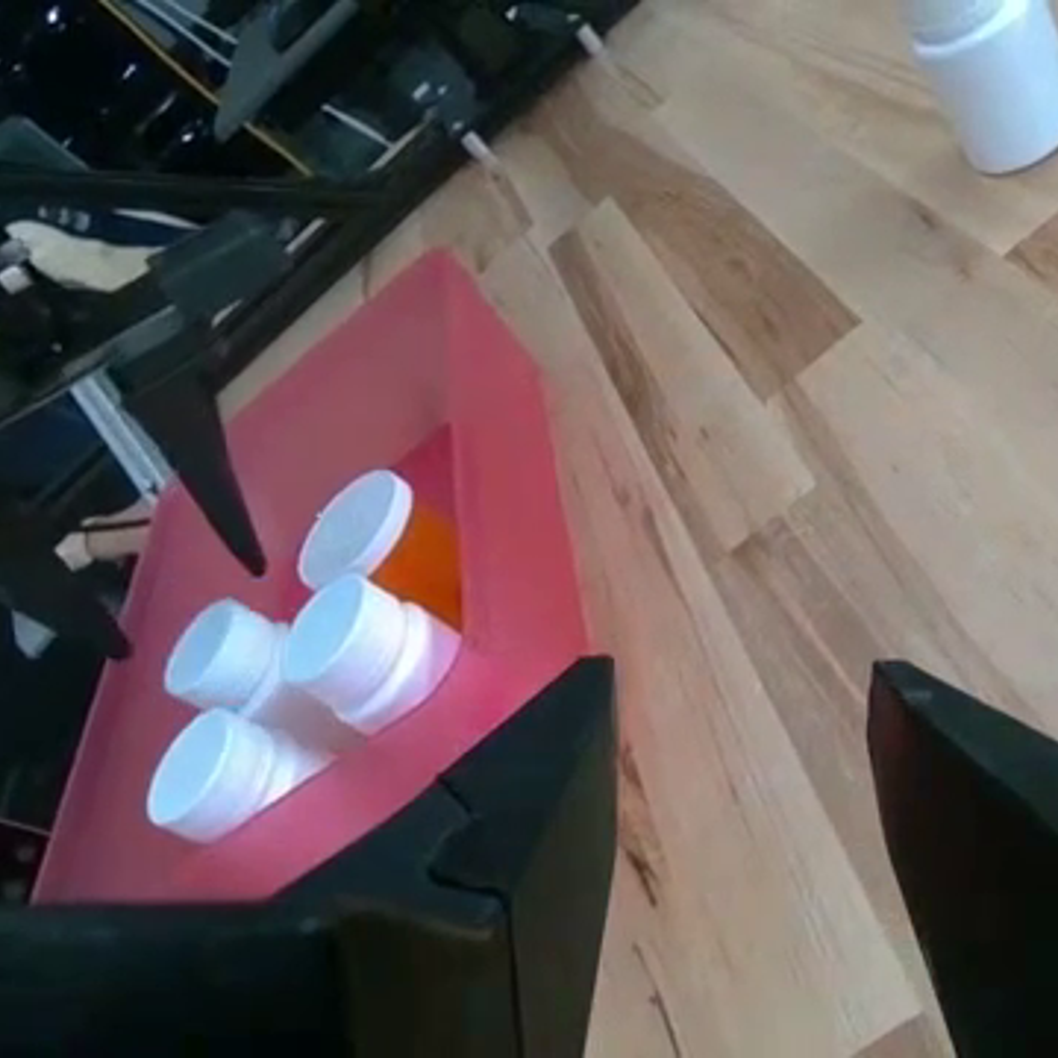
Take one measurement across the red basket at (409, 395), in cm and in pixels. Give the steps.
Actual span: about 23.1 cm
Opposite edges: (50, 839), (545, 418)
Span in the image = sqrt((545 - 50)^2 + (839 - 418)^2) = 650 px
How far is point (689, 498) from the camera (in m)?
0.33
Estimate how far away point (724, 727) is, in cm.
26.5
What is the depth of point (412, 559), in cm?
30.3
